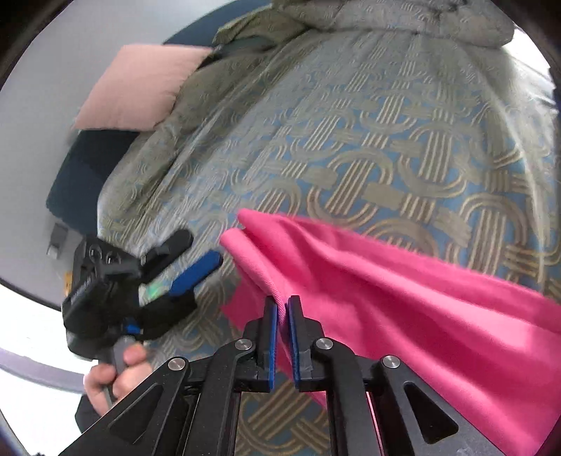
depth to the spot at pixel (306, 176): 8.4 in
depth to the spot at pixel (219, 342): 7.4 in
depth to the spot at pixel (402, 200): 6.0 in
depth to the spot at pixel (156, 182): 15.9 in
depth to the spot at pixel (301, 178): 8.5 in
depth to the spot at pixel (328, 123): 8.8 in
